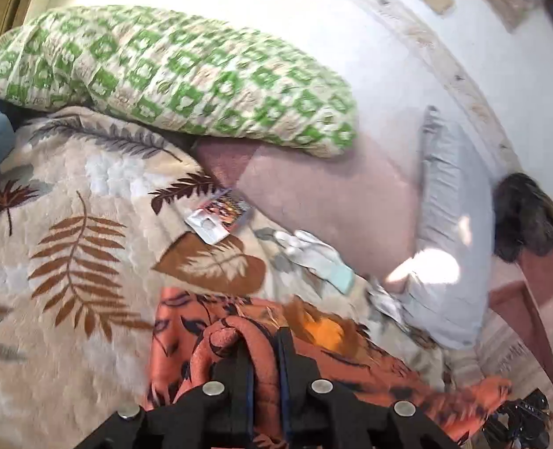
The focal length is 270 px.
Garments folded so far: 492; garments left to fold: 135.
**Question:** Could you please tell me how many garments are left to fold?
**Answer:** There are 135 garments left to fold.

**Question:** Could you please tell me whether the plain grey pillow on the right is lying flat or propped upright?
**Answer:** Propped upright

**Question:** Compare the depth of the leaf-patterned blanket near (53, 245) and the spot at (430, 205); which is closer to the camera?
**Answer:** That's the leaf-patterned blanket near (53, 245).

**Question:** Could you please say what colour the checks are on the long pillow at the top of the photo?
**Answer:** The checks on the long pillow are green and white.

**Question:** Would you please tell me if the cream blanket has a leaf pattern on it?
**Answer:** Yes, the cream blanket has a leaf pattern on it.

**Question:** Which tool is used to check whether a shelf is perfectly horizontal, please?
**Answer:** A spirit level

